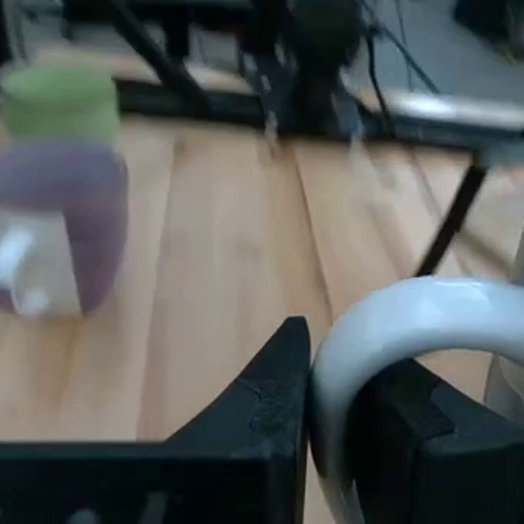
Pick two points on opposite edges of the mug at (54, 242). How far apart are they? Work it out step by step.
True size ≈ 11.5 cm
Edge pixels: (49, 142), (58, 314)
Size in the image = √((58 - 49)² + (314 - 142)²) = 172 px
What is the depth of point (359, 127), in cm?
61.5
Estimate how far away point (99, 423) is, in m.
0.295
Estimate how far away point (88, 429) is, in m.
0.290
